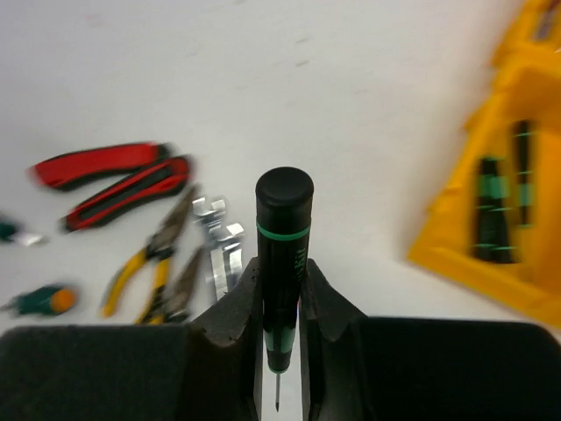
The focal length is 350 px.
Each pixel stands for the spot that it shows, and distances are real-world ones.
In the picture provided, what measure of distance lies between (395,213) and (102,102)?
1.144 feet

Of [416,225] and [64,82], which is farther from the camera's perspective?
[64,82]

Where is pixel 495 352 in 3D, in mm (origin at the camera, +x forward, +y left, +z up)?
(33, -20, -13)

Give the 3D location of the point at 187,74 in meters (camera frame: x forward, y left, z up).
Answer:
(0.385, 0.109, 0.155)

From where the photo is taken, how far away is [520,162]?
31.2cm

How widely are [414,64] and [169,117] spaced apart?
0.27 metres

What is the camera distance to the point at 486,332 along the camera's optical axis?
0.111 feet

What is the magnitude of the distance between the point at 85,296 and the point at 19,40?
331 millimetres

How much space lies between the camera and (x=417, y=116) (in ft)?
1.12

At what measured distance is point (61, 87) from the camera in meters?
0.41

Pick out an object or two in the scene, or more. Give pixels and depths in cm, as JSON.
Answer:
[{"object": "black-green screwdriver", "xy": [282, 254], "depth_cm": 9.9}]

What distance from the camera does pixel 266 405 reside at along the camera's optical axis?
1.065ft

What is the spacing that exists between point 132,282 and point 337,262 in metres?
0.21

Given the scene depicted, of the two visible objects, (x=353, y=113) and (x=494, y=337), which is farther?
(x=353, y=113)

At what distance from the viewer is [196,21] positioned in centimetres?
39.3

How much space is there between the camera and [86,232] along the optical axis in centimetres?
37.7

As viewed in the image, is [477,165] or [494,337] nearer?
[494,337]

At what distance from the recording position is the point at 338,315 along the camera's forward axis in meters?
0.09
